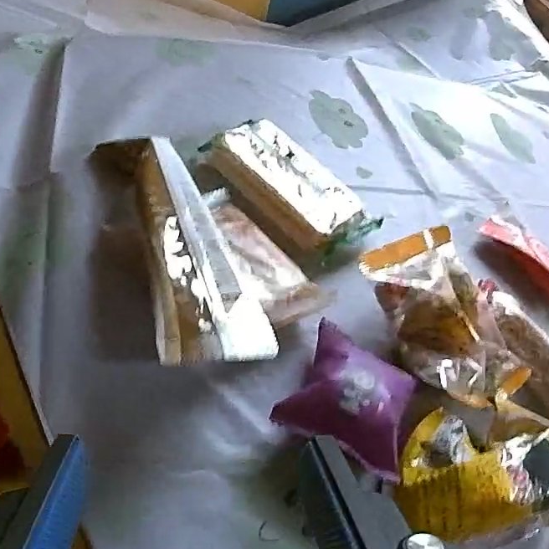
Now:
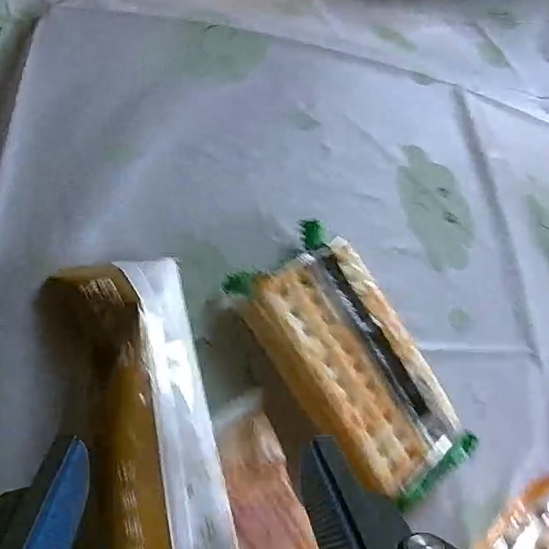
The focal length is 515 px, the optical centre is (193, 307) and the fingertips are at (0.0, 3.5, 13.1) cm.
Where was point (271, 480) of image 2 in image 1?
[239, 222]
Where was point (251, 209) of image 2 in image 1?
[212, 122]
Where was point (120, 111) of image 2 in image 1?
[129, 80]
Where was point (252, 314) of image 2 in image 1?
[218, 159]
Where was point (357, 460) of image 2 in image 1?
[296, 223]
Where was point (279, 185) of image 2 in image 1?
[230, 110]
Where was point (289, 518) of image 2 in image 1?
[253, 234]
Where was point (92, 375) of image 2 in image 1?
[126, 186]
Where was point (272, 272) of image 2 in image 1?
[228, 130]
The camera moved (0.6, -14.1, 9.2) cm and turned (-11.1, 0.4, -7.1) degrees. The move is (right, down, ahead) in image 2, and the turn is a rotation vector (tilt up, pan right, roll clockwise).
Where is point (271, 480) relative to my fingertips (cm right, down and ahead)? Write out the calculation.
Same point in image 1: (239, 222)
Lens distortion: small
Corrected for the turn = (239, 222) rotated by (11.1, -0.4, 7.1) degrees = (255, 122)
Parallax in y = 122 − 480 = -358 px
Pixels from centre = 122 − 307 = -185 px
Depth = (focal length × move down − pixels from centre × move ahead) ÷ parallax = (515 × (-14.1) − (-185) × 9.2) ÷ (-358) = (-7261.5 − (-1702)) ÷ (-358) = -5559.5 ÷ (-358) = 15.5 cm
Right of the camera ≈ 2.5 cm
Down from the camera ≈ 5.5 cm
From the fingertips = (right, down, depth) − fingertips = (2.5, 5.5, 15.5) − (0.0, 3.5, 13.1) = (2.5, 2.0, 2.4) cm
Would closing now pinch that exact spot? no
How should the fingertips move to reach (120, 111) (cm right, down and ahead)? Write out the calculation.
Same point in image 1: (129, 80)
Lens distortion: too large to triangulate
Depth by eye ≈ 20.6 cm
Right of the camera ≈ -3.1 cm
Down from the camera ≈ -8.3 cm
From the fingertips = (right, down, depth) − fingertips = (-3.1, -8.3, 20.6) − (0.0, 3.5, 13.1) = (-3.1, -11.8, 7.5) cm
Would closing now pinch that exact spot? no
